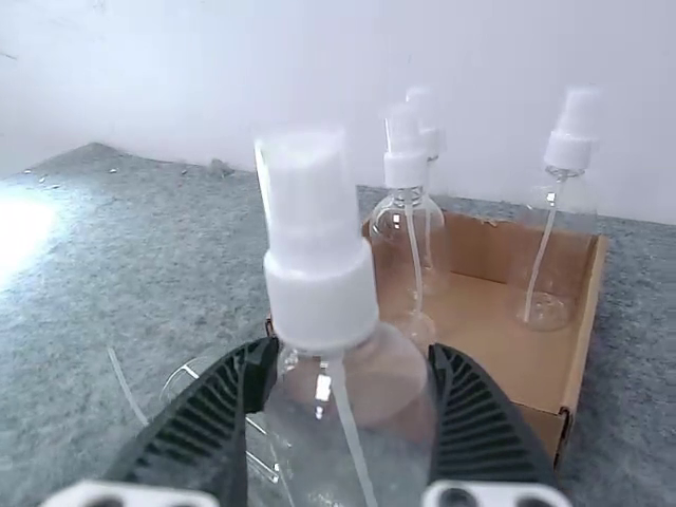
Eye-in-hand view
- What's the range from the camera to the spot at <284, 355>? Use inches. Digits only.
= 4.5
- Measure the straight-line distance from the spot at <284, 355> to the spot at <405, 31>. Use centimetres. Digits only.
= 36.2
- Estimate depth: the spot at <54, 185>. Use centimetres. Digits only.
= 56.7
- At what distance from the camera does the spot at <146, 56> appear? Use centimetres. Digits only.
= 55.8
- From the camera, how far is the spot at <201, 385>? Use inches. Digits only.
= 4.1
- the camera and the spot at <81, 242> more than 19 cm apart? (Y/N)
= Y.
